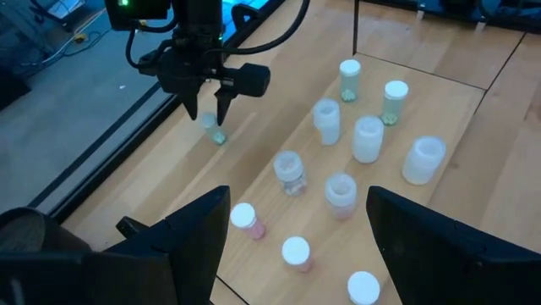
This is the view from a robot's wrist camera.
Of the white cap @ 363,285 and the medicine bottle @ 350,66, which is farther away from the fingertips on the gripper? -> the medicine bottle
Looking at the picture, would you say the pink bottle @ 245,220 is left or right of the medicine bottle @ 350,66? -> left
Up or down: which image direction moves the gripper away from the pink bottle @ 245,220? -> up
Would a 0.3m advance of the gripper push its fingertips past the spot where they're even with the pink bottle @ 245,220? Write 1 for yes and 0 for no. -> 1
